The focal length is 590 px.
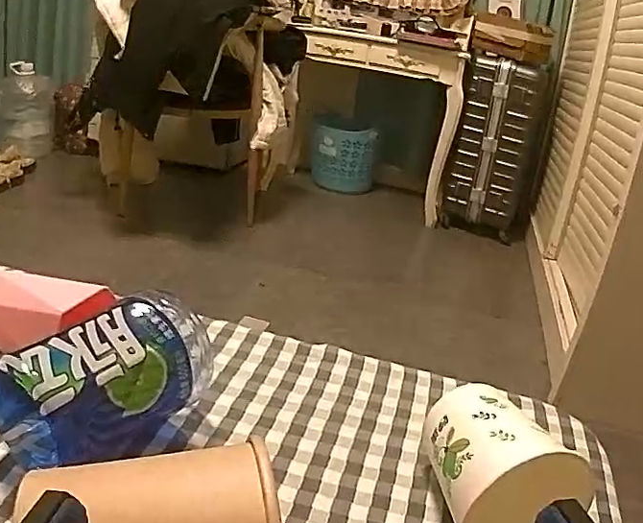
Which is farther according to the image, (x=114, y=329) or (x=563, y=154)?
(x=563, y=154)

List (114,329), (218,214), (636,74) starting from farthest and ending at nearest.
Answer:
(218,214) → (636,74) → (114,329)

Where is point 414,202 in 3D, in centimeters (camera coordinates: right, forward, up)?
(40.6, 258.4, 26.6)

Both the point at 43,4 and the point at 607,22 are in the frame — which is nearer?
the point at 607,22

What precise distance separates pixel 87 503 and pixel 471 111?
7.158 feet

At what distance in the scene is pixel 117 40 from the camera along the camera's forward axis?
1608mm

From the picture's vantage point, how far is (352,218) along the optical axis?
7.461ft

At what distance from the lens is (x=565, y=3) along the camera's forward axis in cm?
223.7

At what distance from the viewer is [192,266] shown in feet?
5.590

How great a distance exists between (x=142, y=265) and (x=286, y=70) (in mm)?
813

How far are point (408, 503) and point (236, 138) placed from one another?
2.260m

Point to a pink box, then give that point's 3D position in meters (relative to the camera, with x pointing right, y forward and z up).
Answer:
[35,306], at (-0.159, 0.302, -0.022)

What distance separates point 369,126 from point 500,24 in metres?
0.726

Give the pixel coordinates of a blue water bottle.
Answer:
(93, 383)

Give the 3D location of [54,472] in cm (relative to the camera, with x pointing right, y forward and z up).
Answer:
(-9.4, 18.1, -7.1)

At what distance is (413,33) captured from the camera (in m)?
2.127

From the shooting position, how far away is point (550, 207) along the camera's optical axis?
2.040 meters

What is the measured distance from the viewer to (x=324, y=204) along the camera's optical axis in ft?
7.813

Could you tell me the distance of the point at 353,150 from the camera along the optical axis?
8.218ft
